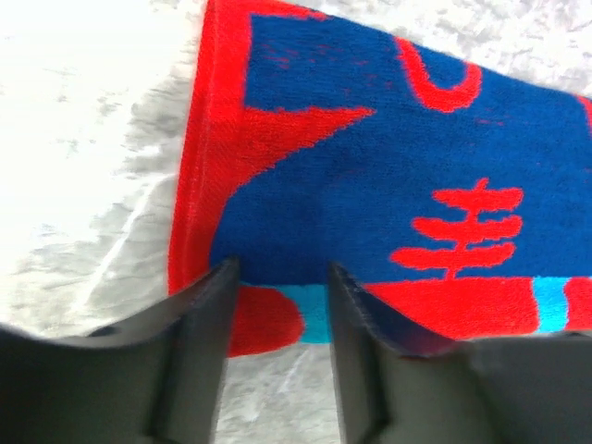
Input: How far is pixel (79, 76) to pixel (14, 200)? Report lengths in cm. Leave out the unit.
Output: 4.8
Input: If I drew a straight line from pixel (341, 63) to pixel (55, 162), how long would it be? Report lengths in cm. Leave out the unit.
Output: 10.8
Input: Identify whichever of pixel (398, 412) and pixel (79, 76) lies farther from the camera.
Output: pixel (79, 76)
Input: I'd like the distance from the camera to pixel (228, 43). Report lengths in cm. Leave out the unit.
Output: 12.5
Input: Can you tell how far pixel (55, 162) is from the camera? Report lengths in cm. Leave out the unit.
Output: 12.3
